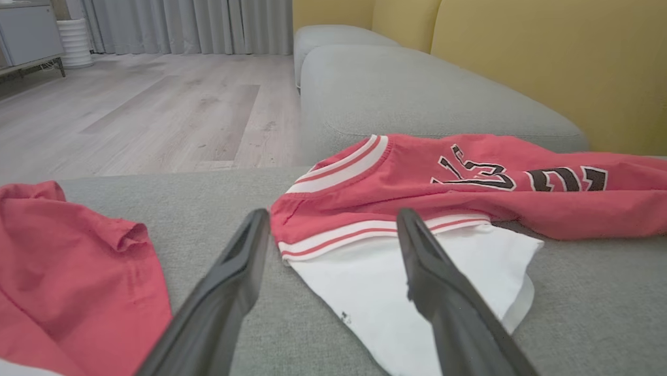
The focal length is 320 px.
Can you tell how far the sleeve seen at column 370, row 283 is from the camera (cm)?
about 19.5 cm

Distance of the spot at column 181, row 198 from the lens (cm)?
about 29.3 cm

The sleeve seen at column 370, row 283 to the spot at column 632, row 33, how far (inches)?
about 29.7 in

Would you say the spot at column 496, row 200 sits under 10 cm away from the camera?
nope

